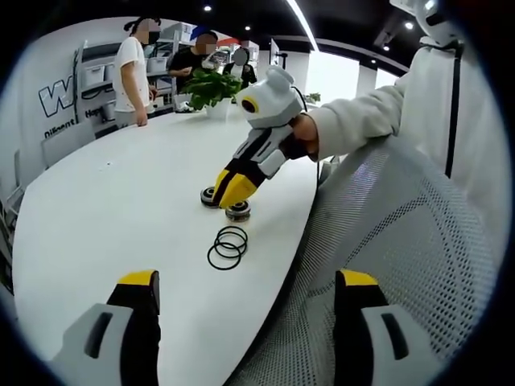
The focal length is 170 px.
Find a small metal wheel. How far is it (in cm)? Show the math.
Pixel: (238, 213)
Opposite edges: (228, 218), (249, 208)
Size in pixels = sqrt((249 - 228)^2 + (218 - 208)^2) = 23 px
Real size: about 3.7 cm
Depth = focal length * real size / size in pixels = 170 * 3.7 / 23 = 27.3 cm
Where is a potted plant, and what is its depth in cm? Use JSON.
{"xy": [212, 88], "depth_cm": 72.9}
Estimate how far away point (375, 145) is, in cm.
24.6
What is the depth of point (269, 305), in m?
0.16
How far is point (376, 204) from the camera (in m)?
0.18
